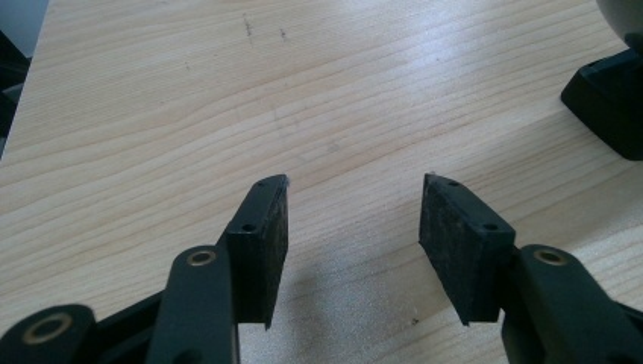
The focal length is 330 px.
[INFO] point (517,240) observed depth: 12.2 centimeters
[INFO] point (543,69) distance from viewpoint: 16.9 centimeters
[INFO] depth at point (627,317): 5.1 centimeters
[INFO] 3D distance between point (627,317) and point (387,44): 17.7 centimeters
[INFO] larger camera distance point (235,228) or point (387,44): point (387,44)
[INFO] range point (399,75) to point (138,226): 15.0 centimeters
